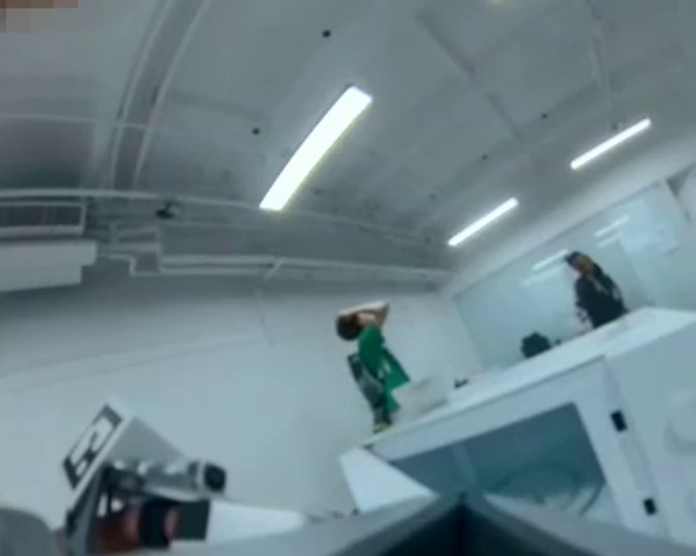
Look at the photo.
The spot at pixel [546, 274] vs the spot at pixel [285, 176], which is nearer the lens?
the spot at pixel [285, 176]
Guess how far the spot at pixel [592, 202] is from the lens. I need it in metres.
approx. 4.02 m
How far into the scene is the spot at pixel [334, 206], counting from the camera, in metres?
approx. 4.68 m
camera to the spot at pixel [342, 184] distance pls
I need it in metres.
approx. 4.28 m
Determine whether the spot at pixel [491, 114] is located at a distance greater than 2 m from the camera.
yes
the depth at the spot at pixel [328, 178], in metres?
approx. 4.10 m
